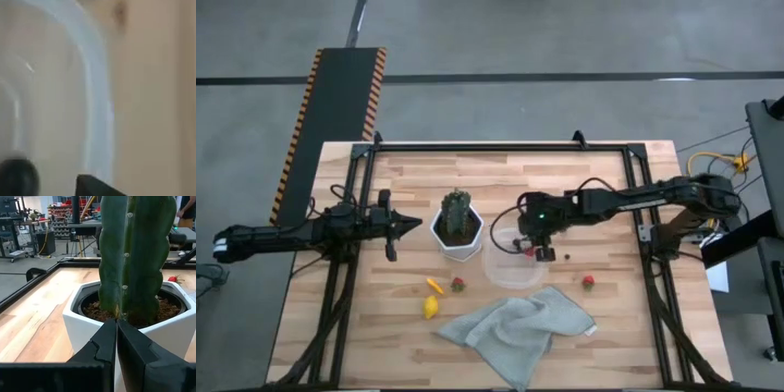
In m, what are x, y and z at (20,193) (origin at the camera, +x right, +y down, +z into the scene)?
(-0.037, 0.045, 0.184)

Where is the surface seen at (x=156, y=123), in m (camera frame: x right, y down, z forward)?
(0.031, 0.014, 0.230)

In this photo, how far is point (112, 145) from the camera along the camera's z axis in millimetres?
217

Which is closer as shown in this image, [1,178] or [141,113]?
[1,178]

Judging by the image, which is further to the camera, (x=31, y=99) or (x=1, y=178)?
(x=31, y=99)

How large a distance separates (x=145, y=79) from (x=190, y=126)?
0.117 ft

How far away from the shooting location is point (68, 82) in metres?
0.220

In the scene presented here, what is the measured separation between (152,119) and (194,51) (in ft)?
0.169

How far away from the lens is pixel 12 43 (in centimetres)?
21.5

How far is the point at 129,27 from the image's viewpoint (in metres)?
0.243

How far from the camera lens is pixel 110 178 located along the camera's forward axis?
0.694 feet

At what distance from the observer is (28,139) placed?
0.666ft

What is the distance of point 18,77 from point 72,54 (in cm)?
3.4

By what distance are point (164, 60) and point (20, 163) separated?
106 mm

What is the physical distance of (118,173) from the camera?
21.4 centimetres

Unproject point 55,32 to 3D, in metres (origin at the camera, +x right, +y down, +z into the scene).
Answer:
(-0.024, -0.037, 0.226)

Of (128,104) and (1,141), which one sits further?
(128,104)

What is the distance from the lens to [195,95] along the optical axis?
9.58 inches

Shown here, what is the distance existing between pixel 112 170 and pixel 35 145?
0.140 ft

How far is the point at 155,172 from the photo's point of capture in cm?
22.1
